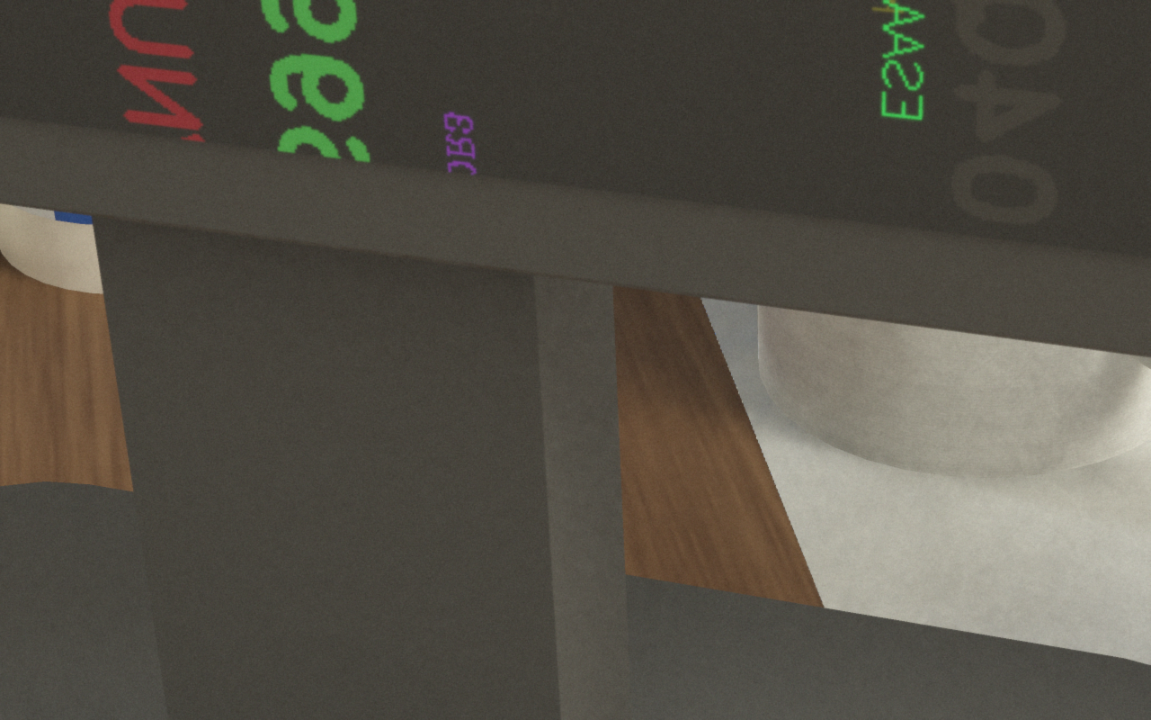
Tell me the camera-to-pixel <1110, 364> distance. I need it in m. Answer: 0.450 m
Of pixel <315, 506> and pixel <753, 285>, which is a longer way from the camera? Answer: pixel <315, 506>
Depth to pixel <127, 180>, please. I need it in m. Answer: 0.303 m
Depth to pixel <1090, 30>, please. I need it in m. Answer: 0.255 m
